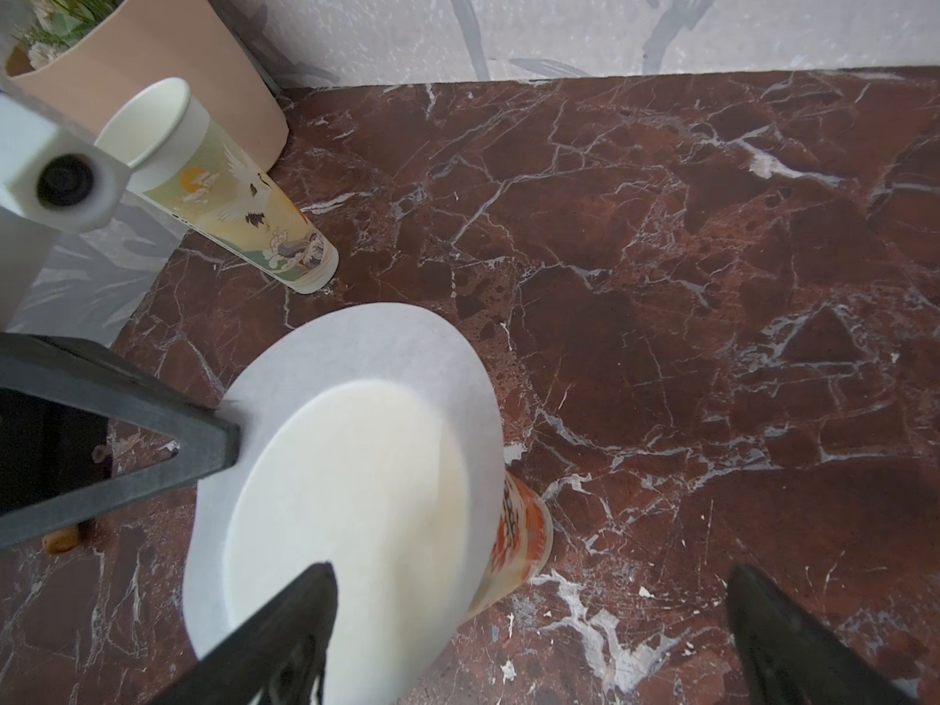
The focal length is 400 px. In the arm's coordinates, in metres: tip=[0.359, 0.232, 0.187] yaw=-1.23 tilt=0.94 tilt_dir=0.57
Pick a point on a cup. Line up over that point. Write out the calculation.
Cup: at (197, 177)
Where the gripper would land: (611, 567)
Error right in the picture ≈ -0.267 m
Error up in the picture ≈ 0.238 m
Picture right, in the arm's axes = (cos(yaw), sin(yaw)) = (cos(-1.23), sin(-1.23)) = (0.334, -0.942)
Picture up, in the arm's axes = (-sin(yaw), cos(yaw)) = (0.942, 0.334)
Move = error right * picture right + error up * picture up = -0.267 * (0.334, -0.942) + 0.238 * (0.942, 0.334) = (0.135, 0.331) m
Goal = tip + move = (0.359, 0.232) + (0.135, 0.331) = (0.494, 0.563) m
Distance to move = sqrt(0.135^2 + 0.331^2) = 0.357 m
Lined up before the move (within 0.02 m)? 0.357 >= 0.02, so no
